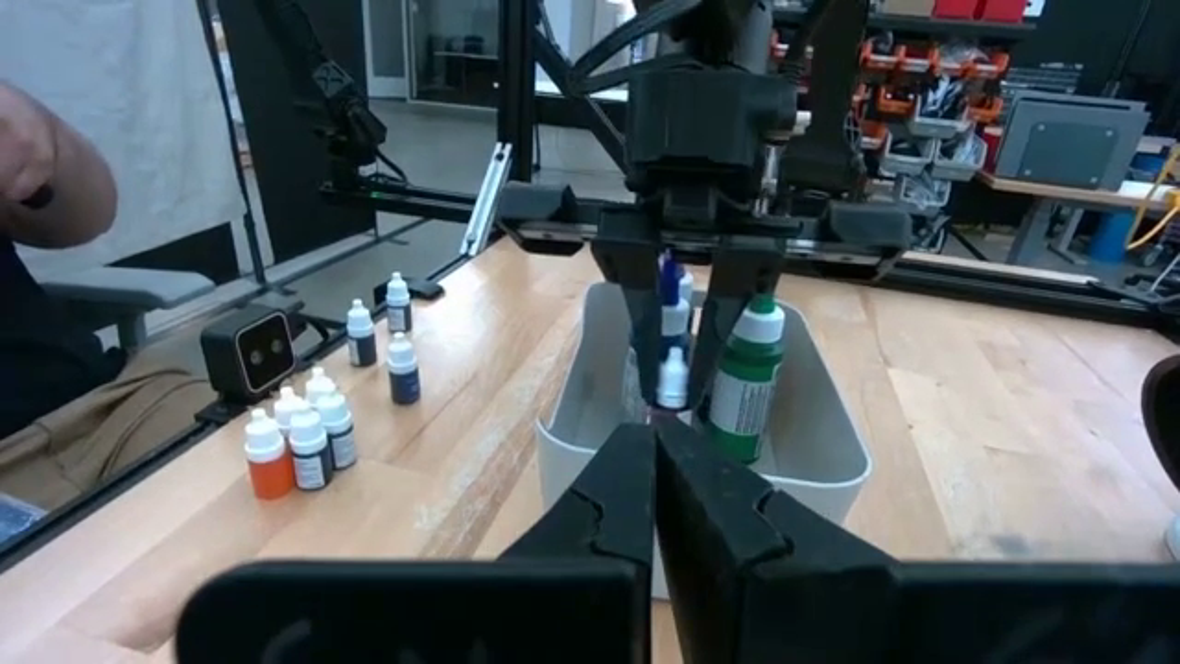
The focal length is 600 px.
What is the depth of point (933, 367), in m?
0.499
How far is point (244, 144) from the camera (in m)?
2.347
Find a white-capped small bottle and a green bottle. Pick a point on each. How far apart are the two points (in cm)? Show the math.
White-capped small bottle: at (362, 340), depth ≈ 42.7 cm
Green bottle: at (743, 384), depth ≈ 33.5 cm
Offset in the image plane ≈ 25.1 cm
Depth offset = 42.7 - 33.5 = 9.2 cm
Distance = √(offset in the image plane² + depth offset²) = √(25.1² + 9.2²) = 26.7 cm
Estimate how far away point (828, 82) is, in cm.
57.3
